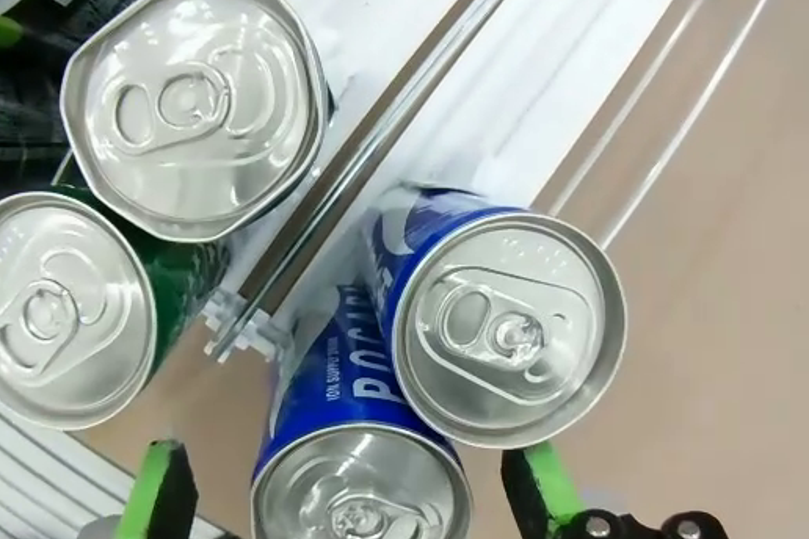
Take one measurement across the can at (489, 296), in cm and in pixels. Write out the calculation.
Real size ≈ 4.8 cm
Endpoints: (448, 434), (516, 209)
Apparent size = sqrt((516 - 448)^2 + (434 - 209)^2) = 235 px
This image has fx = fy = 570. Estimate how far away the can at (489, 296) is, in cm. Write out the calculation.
Distance = focal length * real size / apparent size = 570 * 4.8 / 235 = 11.6 cm
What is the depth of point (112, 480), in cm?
41.5
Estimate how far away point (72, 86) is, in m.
0.091
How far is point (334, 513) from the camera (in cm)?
11.9
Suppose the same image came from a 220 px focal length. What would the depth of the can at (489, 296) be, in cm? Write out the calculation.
Distance = focal length * real size / apparent size = 220 * 4.8 / 235 = 4.5 cm
